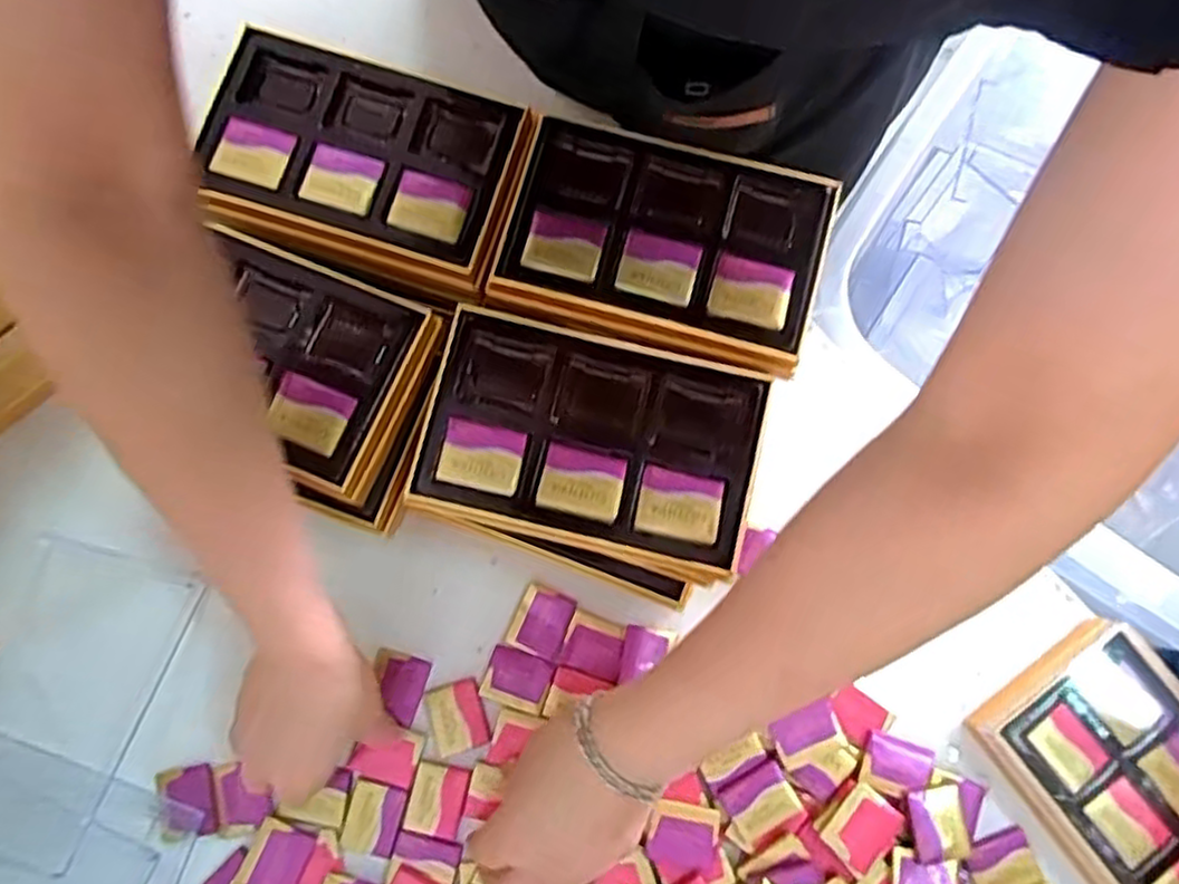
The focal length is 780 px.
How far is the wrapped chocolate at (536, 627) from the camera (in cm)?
47.7
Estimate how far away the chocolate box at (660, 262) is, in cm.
40.8
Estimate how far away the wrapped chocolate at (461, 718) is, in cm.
46.7
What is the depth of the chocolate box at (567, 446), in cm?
38.7
